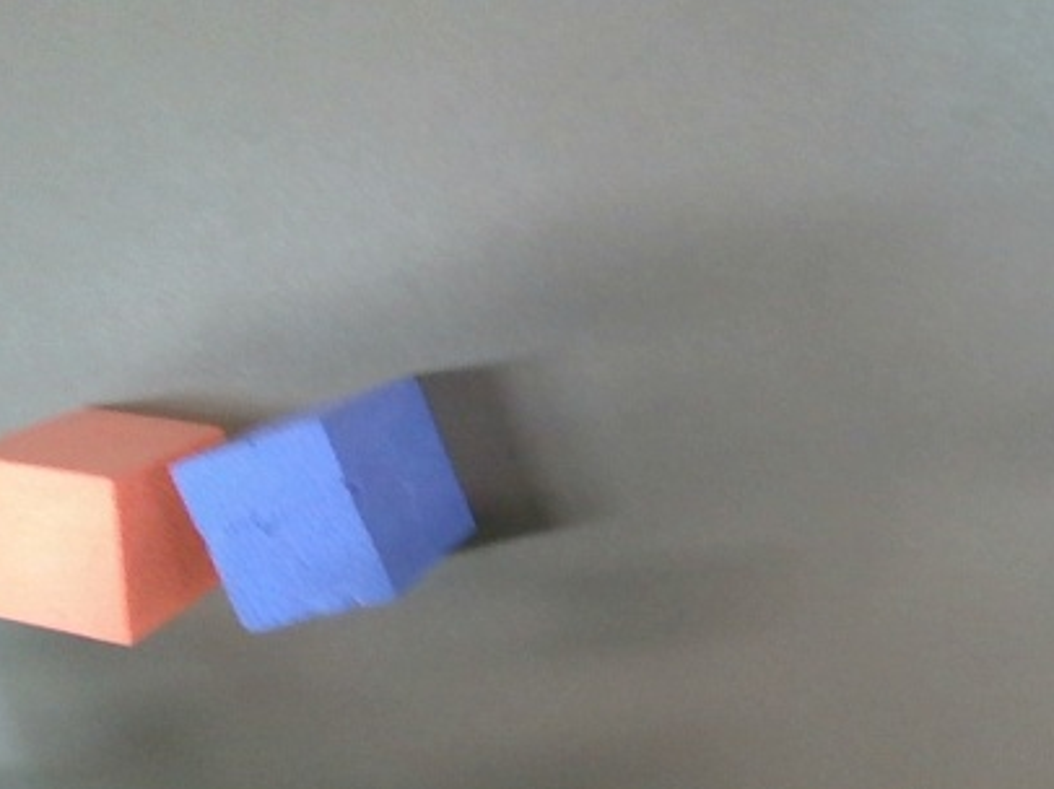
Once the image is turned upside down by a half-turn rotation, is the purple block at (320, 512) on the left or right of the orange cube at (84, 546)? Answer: left
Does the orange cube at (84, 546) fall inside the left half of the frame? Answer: yes
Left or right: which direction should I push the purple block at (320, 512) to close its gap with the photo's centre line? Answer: right
